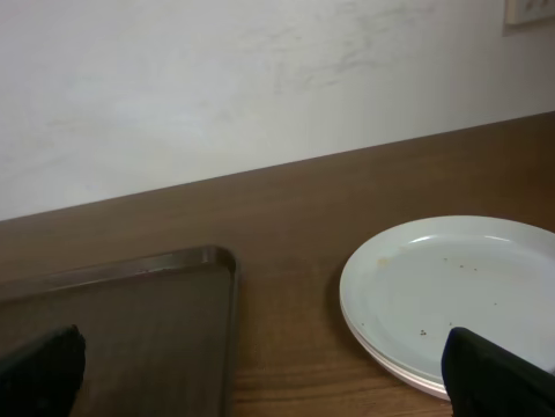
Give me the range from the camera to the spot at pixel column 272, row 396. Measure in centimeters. approximately 26.7 cm
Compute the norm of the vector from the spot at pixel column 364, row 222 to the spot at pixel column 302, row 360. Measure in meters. approximately 0.193 m
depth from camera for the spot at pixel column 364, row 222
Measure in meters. approximately 0.433 m
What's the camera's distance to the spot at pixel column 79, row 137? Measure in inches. approximately 23.2 in
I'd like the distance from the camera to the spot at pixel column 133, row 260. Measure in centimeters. approximately 43.3 cm
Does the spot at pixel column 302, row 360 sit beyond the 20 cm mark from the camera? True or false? true
